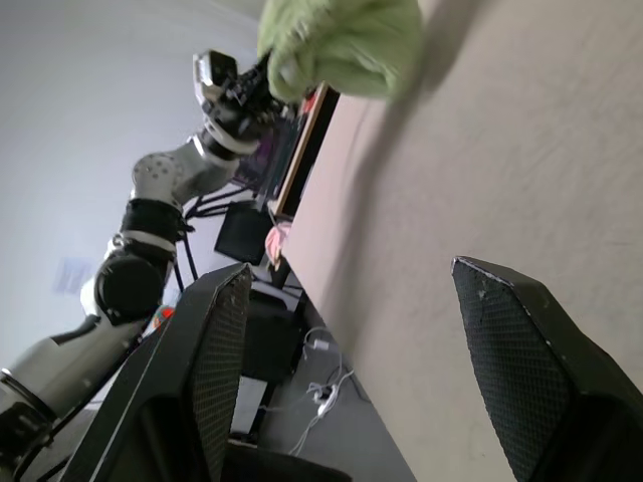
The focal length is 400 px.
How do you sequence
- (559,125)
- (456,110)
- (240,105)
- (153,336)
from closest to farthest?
(153,336) < (559,125) < (456,110) < (240,105)

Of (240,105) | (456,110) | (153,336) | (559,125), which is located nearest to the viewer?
(153,336)

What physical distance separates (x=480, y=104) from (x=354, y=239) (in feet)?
0.586

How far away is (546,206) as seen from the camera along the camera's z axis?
0.177 m

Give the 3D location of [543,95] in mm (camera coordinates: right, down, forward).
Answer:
(113, -76, 201)

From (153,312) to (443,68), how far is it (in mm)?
349

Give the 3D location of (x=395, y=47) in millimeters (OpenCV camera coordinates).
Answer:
(63, -168, 336)

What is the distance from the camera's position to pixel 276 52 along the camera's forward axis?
0.339 m

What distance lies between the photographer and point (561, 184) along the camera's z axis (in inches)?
6.83

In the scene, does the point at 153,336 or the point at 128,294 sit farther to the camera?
the point at 128,294

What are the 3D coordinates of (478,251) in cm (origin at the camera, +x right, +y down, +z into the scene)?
(8.3, 0.4, 21.0)

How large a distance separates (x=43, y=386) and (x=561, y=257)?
1.322ft

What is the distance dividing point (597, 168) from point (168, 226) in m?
0.384

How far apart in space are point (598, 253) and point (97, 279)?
0.388m

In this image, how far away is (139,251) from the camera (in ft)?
1.304

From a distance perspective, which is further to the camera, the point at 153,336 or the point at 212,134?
the point at 212,134

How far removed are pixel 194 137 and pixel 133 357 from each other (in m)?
0.429

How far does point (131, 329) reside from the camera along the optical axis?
385 mm

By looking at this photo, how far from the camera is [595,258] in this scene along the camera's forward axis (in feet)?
0.482

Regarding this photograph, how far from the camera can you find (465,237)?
0.224 m

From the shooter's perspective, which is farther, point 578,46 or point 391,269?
point 391,269

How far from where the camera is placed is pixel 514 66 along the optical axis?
0.760ft

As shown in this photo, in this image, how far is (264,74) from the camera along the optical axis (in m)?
0.380
